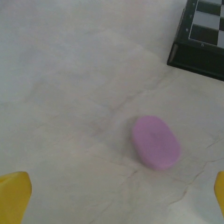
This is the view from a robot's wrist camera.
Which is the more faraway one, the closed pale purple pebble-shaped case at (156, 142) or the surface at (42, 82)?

surface at (42, 82)

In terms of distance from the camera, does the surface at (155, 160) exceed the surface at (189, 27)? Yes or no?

no

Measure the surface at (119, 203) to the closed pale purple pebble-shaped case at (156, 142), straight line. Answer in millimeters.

72

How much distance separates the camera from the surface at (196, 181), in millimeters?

189

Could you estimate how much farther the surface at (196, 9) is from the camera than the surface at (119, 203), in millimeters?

119

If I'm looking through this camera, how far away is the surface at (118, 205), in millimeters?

178

